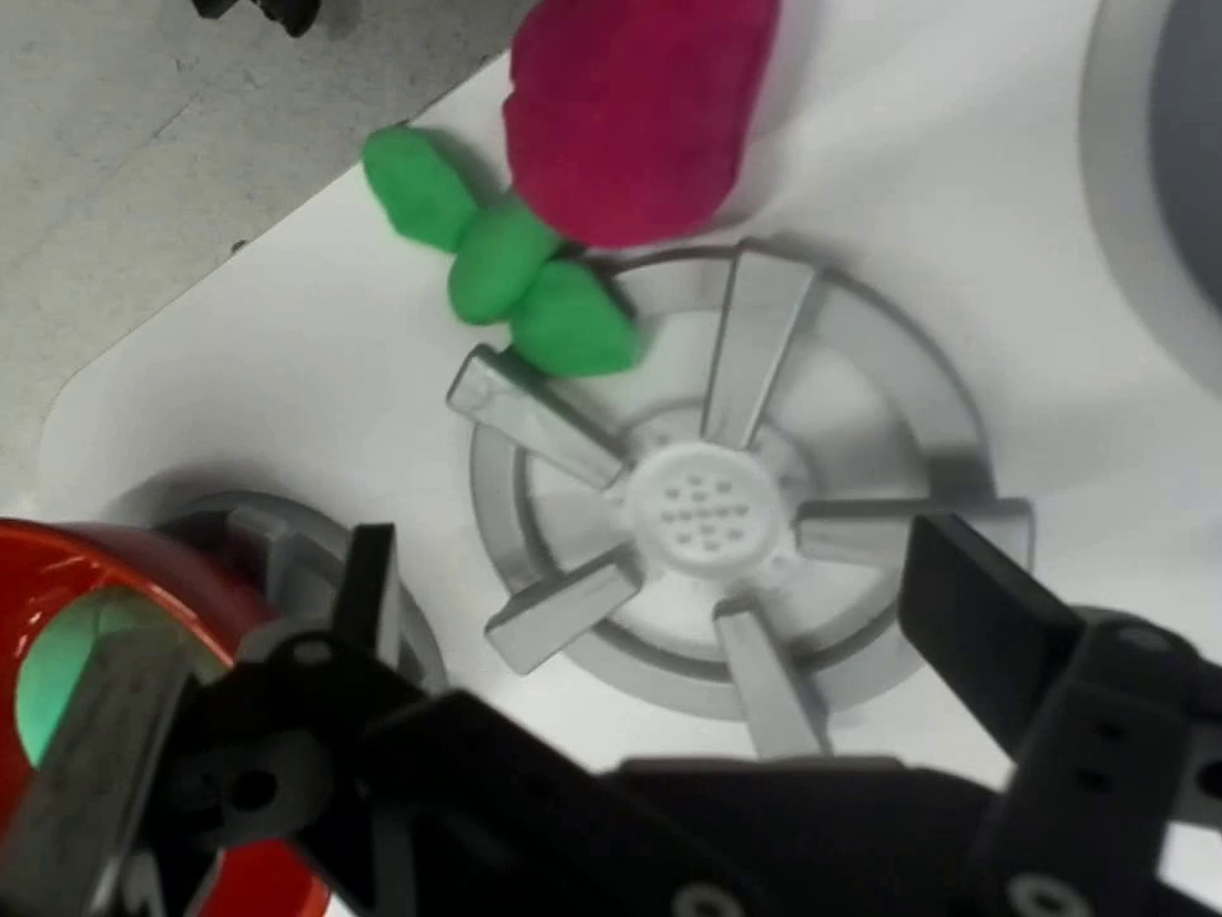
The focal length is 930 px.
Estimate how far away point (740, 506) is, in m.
0.24
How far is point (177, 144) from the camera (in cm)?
80.8
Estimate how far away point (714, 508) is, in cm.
24.0
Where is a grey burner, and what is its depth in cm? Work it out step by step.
Position in the image: (705, 508)
Edges: (492, 640), (952, 376)
Apparent size = √((952 - 492)² + (640 - 376)²) = 530 px
True size ≈ 13.9 cm
Depth = focal length · true size / apparent size = 930 · 13.9 / 530 = 24.4 cm
